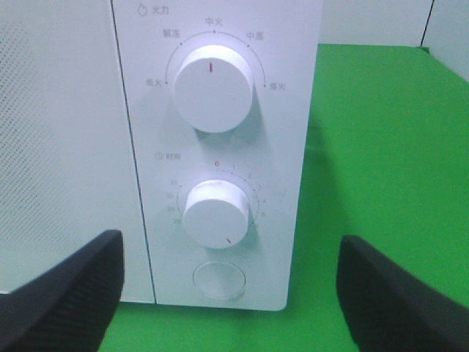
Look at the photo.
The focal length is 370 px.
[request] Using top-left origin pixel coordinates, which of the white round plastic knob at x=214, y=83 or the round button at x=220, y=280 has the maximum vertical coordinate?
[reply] The round button
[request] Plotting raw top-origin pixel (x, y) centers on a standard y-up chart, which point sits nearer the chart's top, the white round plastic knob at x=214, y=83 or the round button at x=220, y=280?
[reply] The round button
